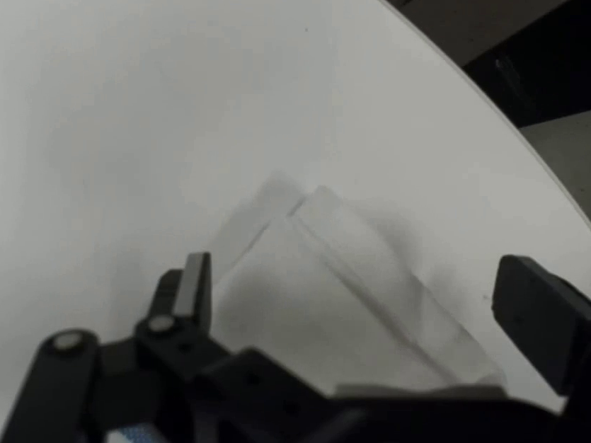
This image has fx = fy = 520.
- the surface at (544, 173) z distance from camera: 19.9 centimeters
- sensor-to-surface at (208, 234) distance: 19.4 centimeters
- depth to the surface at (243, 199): 19.4 centimeters
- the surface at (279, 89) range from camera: 19.3 centimeters
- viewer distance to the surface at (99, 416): 10.3 centimeters
